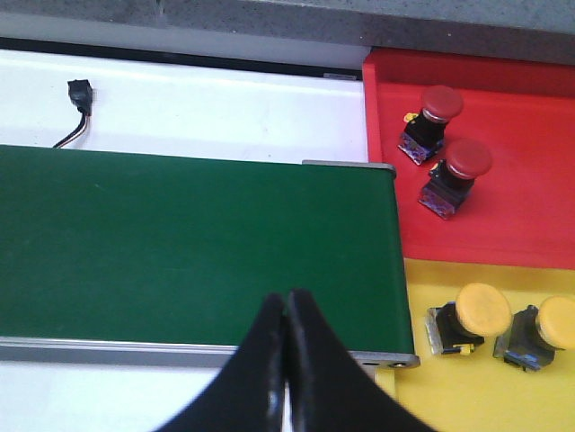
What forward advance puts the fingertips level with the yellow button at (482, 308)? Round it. Still 16 centimeters.
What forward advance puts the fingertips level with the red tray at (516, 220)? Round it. Still 30 centimeters.
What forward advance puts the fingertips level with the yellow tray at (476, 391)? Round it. Still 18 centimeters.
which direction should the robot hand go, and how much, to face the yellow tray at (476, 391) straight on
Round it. Jog 14 centimeters right and 18 centimeters down.
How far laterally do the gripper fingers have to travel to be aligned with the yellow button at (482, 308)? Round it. My estimate is 13 centimeters right.
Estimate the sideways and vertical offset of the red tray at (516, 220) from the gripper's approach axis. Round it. Go 22 centimeters right and 9 centimeters down.
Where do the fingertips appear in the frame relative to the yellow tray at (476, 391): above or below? The fingertips appear above the yellow tray at (476, 391) in the frame.
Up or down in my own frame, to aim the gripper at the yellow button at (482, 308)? It's down in the gripper's frame.
